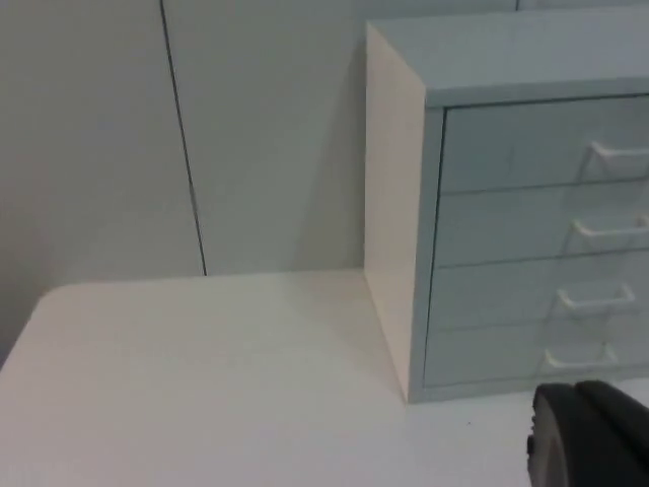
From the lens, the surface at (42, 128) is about 71.8 centimetres away.
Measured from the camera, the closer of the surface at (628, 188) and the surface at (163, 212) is the surface at (628, 188).
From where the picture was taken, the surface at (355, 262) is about 86.3 centimetres away.
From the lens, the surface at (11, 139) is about 72.3 centimetres away.
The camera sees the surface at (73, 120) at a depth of 71.6 centimetres.
